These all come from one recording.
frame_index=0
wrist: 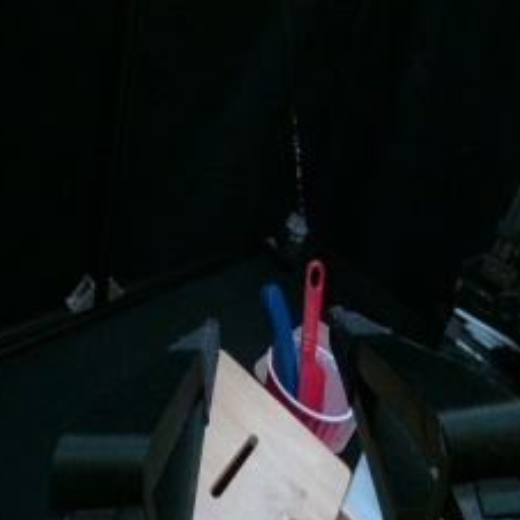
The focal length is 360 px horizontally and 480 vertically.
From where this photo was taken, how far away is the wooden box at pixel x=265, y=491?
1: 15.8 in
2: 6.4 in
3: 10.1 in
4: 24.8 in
3
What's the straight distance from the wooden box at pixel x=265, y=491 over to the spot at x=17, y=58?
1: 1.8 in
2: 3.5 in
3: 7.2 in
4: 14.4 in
4
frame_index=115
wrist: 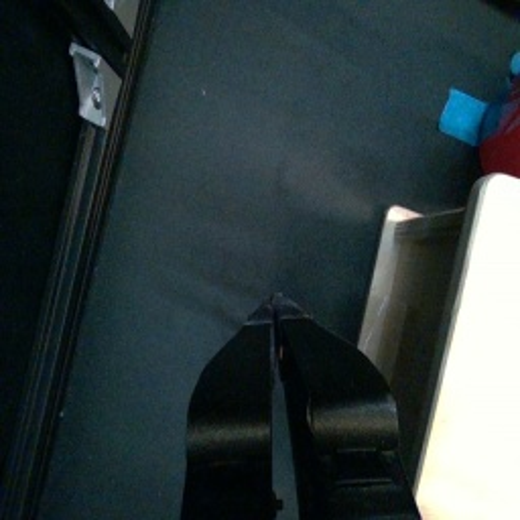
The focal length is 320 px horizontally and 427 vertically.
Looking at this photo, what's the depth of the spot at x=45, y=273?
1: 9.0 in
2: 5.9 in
1
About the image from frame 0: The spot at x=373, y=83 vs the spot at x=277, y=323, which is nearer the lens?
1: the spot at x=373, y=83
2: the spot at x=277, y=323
2
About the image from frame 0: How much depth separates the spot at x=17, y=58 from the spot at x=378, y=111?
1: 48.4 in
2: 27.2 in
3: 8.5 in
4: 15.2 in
4
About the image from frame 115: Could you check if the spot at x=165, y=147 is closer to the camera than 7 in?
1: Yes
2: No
2
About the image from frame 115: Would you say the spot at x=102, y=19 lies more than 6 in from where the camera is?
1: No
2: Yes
2
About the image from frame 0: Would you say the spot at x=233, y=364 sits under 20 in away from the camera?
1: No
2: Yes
2
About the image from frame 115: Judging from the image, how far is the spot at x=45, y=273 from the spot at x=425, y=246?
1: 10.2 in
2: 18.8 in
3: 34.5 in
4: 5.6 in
1
